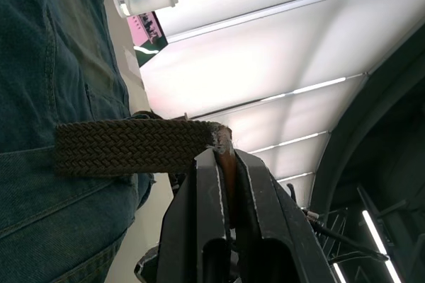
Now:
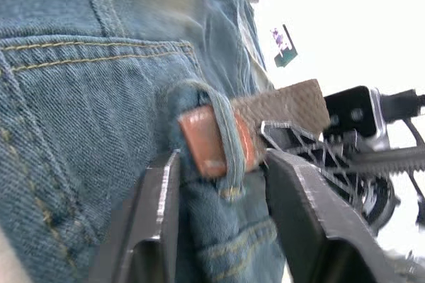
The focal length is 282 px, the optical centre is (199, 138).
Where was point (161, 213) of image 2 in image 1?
on the gripper
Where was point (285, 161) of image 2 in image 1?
on the gripper
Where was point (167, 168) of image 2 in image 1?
on the gripper
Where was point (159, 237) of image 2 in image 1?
on the gripper
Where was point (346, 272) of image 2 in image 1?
on the gripper
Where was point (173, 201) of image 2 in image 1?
on the gripper
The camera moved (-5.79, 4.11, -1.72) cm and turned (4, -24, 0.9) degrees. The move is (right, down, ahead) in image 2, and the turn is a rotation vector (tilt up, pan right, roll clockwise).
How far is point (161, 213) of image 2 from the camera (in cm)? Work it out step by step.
Match in image 1: it moves with the camera, so can't triangulate
Depth by eye ≈ 6.6 cm
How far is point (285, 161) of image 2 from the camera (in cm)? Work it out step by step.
Match in image 1: it moves with the camera, so can't triangulate
Depth by eye ≈ 8.4 cm
